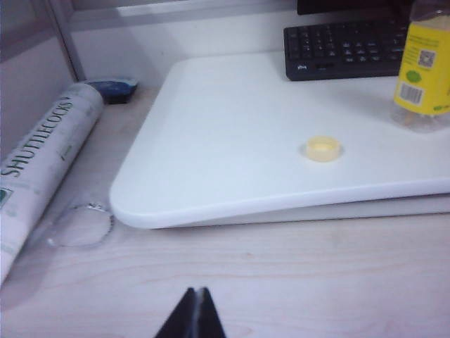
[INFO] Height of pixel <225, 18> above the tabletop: 12.9 cm
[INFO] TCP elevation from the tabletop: 16.3 cm
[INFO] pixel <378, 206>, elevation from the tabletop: 2.3 cm
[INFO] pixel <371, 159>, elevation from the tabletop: 5.8 cm
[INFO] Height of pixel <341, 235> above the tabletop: 0.0 cm
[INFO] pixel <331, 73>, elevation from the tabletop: 7.1 cm
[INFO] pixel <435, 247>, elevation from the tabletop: 0.0 cm
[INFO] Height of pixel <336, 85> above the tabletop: 5.9 cm
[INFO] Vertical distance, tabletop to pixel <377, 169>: 5.8 cm
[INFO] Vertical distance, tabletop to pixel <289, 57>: 8.4 cm
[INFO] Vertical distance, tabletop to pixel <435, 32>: 16.2 cm
